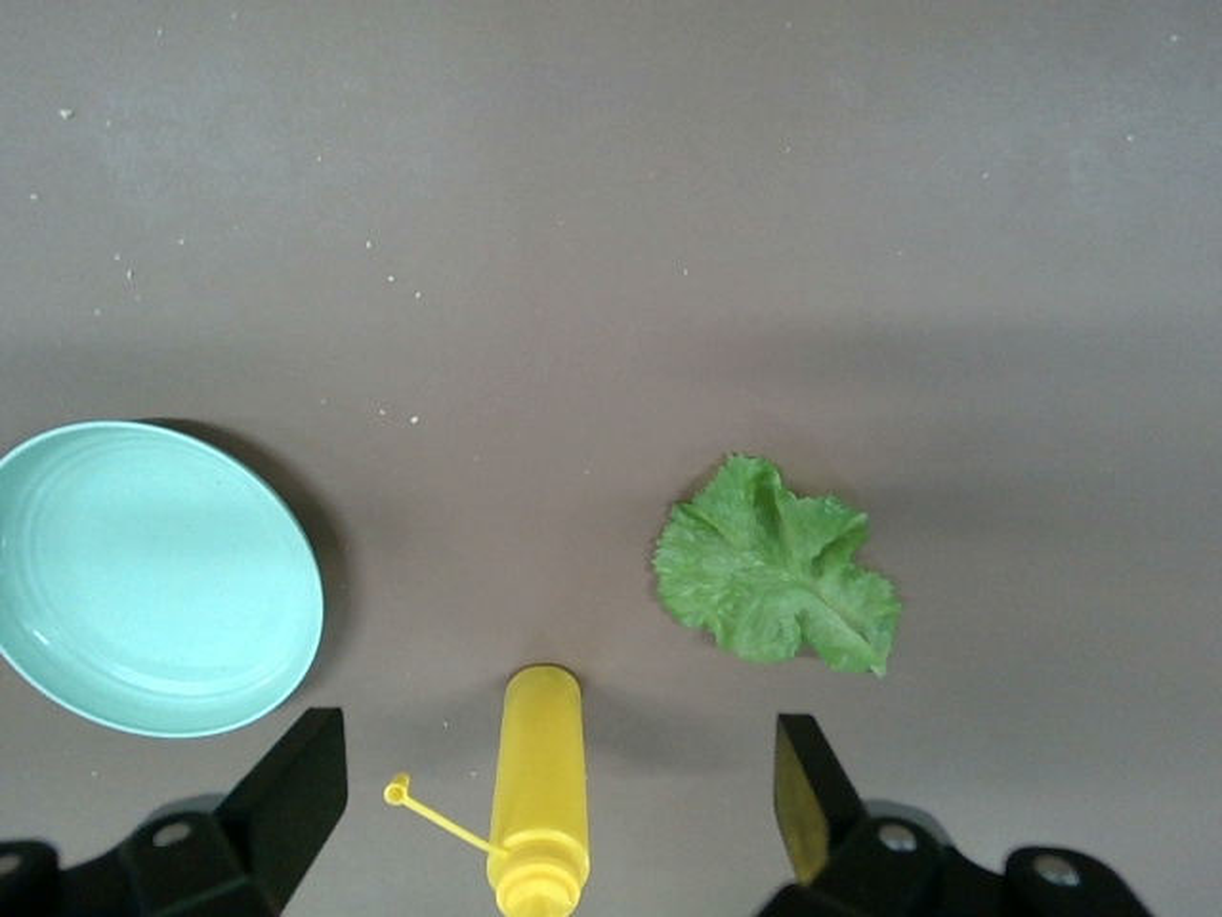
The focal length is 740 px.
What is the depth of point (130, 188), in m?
0.374
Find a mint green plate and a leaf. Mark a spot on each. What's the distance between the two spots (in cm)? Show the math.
Mint green plate: pixel (163, 583), depth ≈ 43.8 cm
Leaf: pixel (753, 558), depth ≈ 42.9 cm
Offset in the image plane ≈ 35.0 cm
Depth offset = 43.8 - 42.9 = 0.9 cm
Straight-line distance = √(offset in the image plane² + depth offset²) = √(35.0² + 0.9²) = 35.0 cm
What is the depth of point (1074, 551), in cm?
44.4
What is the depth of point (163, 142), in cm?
36.8
